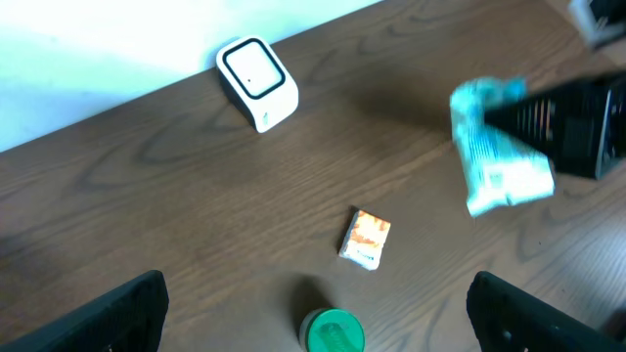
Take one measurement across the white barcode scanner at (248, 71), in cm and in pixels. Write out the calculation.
Actual size ≈ 13.8 cm
Edge pixels: (229, 44), (282, 119)
Size in the image = √((282 − 229)² + (119 − 44)²) = 92 px
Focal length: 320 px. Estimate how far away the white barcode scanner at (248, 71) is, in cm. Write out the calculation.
Distance = focal length × actual size / size in the image = 320 × 13.8 / 92 = 48.0 cm
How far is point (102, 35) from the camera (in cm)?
39.9
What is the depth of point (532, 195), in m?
0.294
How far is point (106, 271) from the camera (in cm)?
41.6
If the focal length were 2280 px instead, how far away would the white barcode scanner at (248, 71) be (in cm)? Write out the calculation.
Distance = focal length × actual size / size in the image = 2280 × 13.8 / 92 = 342.0 cm
